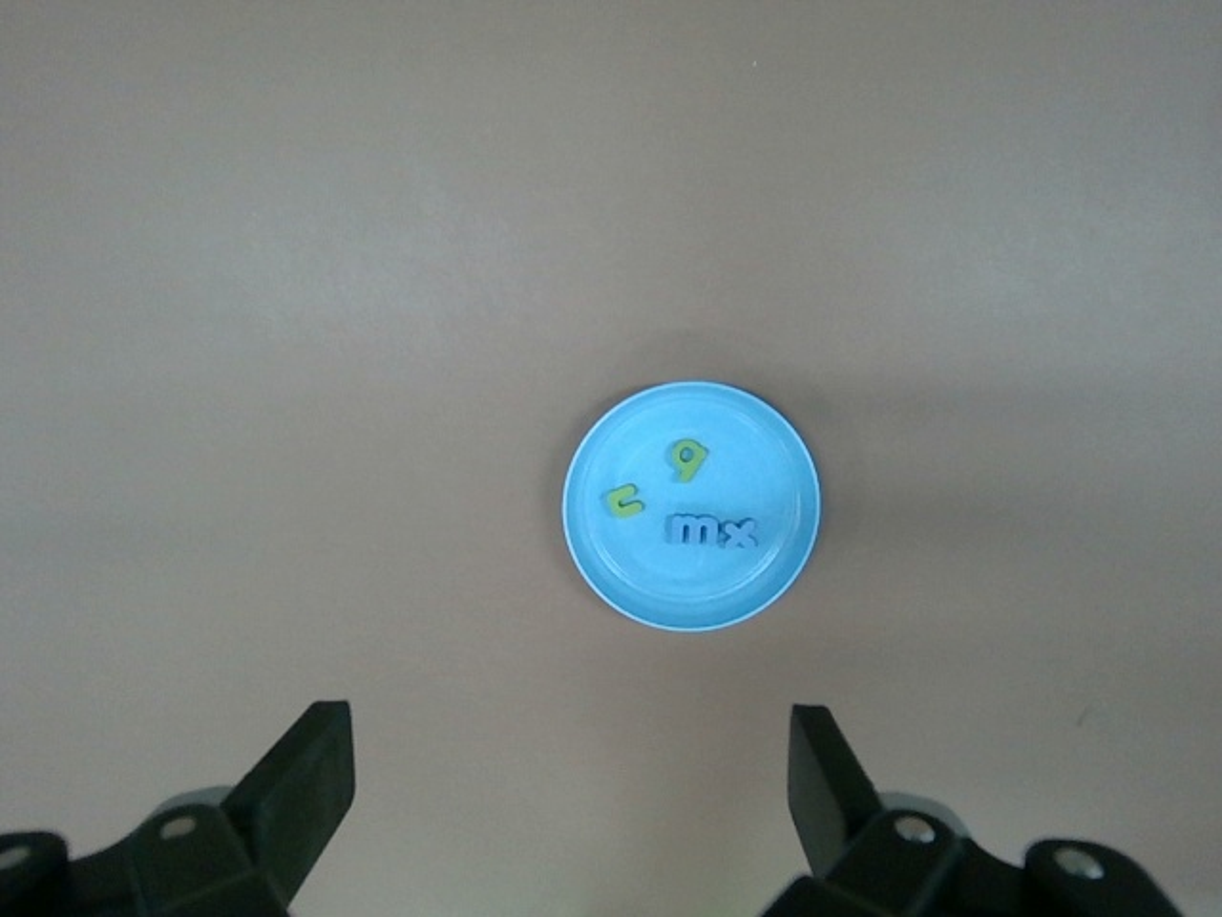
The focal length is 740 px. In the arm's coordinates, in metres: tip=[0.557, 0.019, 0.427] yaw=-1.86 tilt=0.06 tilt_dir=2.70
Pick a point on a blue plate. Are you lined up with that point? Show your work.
Blue plate: pixel (694, 482)
Spot straight below the gripper: (609, 465)
Error right in the image ≈ 0.067 m
Error up in the image ≈ -0.015 m
Image right, in the arm's axes = (cos(yaw), sin(yaw)) = (cos(-1.86), sin(-1.86)) = (-0.285, -0.958)
Image up, in the arm's axes = (-sin(yaw), cos(yaw)) = (0.958, -0.285)
Move = error right · image right + error up · image up = 0.067 · (-0.285, -0.958) + (-0.015) · (0.958, -0.285) = (-0.033, -0.060) m
Target = tip + move = (0.557, 0.019) + (-0.033, -0.060) = (0.524, -0.041) m
Distance to move = √((-0.033)² + (-0.060)²) = 0.068 m
Lined up (within 0.02 m)? 0.068 ≥ 0.02, so no
